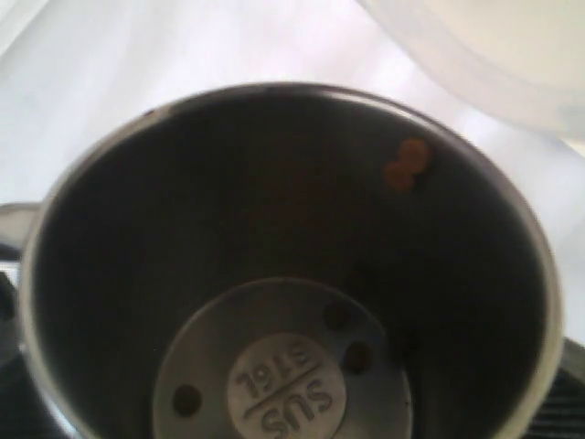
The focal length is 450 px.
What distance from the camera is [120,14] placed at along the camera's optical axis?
2.006ft

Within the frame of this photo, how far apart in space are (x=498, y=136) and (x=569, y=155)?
0.271ft

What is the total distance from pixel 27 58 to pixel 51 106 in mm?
76

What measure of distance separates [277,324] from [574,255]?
21.87 inches

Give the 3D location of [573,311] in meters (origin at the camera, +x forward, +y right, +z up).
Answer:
(0.526, 0.327, -0.130)

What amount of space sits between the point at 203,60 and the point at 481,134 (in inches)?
14.29

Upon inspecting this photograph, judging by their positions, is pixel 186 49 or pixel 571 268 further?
pixel 186 49

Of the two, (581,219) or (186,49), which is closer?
(581,219)

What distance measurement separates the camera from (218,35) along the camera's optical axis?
591 millimetres

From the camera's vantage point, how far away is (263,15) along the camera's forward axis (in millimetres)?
583

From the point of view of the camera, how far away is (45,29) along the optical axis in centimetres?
62.4

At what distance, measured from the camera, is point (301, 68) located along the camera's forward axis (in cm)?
57.5

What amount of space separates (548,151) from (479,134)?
80mm

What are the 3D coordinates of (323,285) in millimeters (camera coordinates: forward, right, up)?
(124, 9, -24)

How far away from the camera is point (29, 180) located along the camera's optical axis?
0.617 m

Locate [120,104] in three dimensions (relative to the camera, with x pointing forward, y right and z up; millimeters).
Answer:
(609, -229, 127)

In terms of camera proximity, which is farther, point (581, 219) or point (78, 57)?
point (78, 57)

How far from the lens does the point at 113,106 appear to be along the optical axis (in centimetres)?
60.9

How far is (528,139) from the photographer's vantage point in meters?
0.539

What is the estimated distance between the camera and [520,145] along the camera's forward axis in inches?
21.26

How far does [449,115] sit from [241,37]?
0.281 meters
